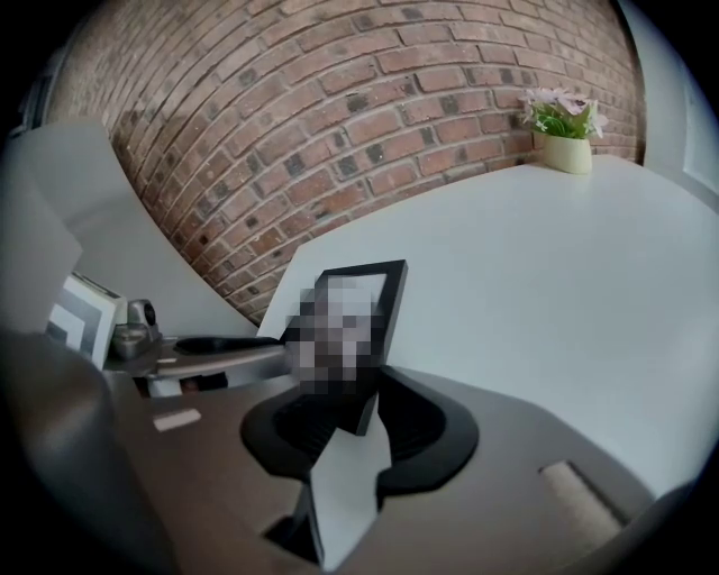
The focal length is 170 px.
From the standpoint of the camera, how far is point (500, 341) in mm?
99

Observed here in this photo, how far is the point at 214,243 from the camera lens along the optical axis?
1.310 feet

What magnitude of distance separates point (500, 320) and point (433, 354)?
0.195 ft

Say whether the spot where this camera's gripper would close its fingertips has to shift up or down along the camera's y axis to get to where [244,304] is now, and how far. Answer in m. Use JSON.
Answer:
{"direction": "down", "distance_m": 0.035}

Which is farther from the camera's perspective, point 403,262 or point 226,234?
point 226,234

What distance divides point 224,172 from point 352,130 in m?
0.306

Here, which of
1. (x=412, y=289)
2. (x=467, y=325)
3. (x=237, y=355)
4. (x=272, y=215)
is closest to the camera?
(x=237, y=355)

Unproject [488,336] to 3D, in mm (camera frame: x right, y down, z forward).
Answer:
(93, 41, 106)

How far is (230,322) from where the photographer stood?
0.448 meters

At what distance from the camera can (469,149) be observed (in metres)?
0.289

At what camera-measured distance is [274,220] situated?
0.383 metres

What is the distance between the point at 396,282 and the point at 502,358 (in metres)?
0.109

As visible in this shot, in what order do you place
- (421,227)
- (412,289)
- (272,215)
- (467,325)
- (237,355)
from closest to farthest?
(237,355), (467,325), (412,289), (421,227), (272,215)

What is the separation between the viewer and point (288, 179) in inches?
12.75

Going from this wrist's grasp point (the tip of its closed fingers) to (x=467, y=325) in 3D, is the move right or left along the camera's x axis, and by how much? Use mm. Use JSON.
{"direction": "right", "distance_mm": 89}

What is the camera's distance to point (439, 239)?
206 mm

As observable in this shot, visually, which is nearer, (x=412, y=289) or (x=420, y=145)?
(x=412, y=289)

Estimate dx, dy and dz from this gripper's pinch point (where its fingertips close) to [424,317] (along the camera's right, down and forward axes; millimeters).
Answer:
(60, -22, 35)

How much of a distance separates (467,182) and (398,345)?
37.0 cm

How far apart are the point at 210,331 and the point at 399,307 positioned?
0.522 metres

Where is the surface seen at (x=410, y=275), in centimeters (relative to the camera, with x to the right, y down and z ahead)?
(5.2, -0.7, 18.3)

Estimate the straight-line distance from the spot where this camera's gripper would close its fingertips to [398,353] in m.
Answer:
0.040

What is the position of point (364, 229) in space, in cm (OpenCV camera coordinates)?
(0.2, -10.0, 31.7)

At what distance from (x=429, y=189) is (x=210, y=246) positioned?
62.7cm

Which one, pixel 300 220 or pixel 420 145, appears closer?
pixel 420 145

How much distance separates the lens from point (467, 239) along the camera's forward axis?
18.5 cm

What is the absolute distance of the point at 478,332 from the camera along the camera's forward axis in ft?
0.367
